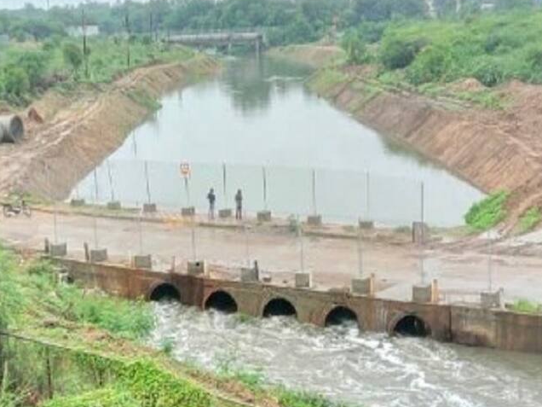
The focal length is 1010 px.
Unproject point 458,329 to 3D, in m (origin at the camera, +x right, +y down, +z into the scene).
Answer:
(6.55, 4.41, 35.24)

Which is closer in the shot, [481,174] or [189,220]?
[189,220]

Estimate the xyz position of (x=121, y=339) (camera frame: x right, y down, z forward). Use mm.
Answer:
(-3982, 3608, 26979)

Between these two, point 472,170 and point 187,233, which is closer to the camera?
point 187,233

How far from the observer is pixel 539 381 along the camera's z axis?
31.7 meters

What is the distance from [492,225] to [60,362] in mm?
30034

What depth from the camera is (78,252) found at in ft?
147

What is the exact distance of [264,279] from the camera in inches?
1556

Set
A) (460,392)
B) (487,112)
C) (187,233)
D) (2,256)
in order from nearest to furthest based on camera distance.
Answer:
(2,256), (460,392), (187,233), (487,112)

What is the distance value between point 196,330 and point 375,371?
8076 mm

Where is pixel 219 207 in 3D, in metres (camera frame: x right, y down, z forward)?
(-2.87, 0.24, 56.25)

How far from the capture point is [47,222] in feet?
164

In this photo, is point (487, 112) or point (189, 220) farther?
point (487, 112)

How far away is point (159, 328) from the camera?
3832 centimetres

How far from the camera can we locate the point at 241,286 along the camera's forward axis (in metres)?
39.4

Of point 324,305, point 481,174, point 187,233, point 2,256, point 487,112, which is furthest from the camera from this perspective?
point 487,112

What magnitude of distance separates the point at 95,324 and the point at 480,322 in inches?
522

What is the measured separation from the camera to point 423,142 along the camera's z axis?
77406mm

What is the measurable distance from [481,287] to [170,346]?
13246 millimetres

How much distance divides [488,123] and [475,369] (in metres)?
40.9

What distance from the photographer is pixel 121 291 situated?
138 ft

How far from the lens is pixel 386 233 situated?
147 ft

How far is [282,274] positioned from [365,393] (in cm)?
986
